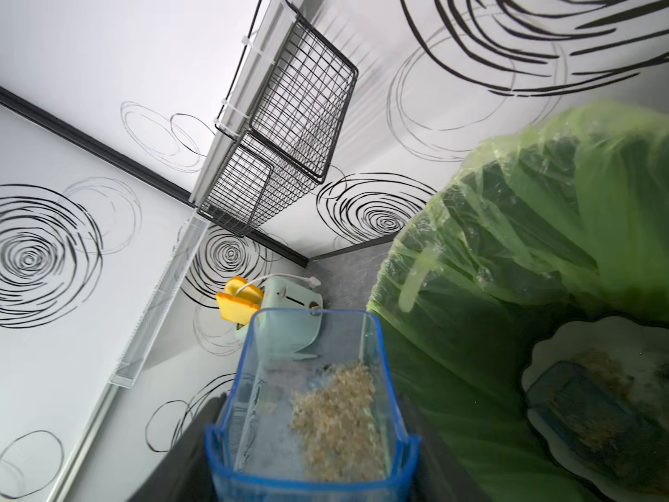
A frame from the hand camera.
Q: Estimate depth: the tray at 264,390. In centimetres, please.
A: 9.8
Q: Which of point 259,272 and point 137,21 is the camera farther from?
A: point 259,272
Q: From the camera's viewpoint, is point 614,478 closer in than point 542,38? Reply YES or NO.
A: YES
